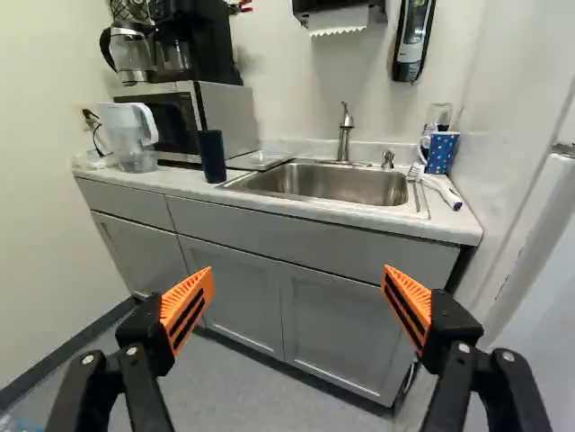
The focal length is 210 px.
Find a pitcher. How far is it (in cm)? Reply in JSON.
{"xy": [128, 135], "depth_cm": 78.4}
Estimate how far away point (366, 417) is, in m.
0.76
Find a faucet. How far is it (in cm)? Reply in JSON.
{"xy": [345, 135], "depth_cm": 92.0}
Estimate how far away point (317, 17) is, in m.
0.69
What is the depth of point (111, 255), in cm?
111.9
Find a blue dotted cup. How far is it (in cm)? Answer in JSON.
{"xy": [440, 152], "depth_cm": 74.4}
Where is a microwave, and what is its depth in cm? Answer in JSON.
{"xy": [235, 116], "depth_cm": 97.0}
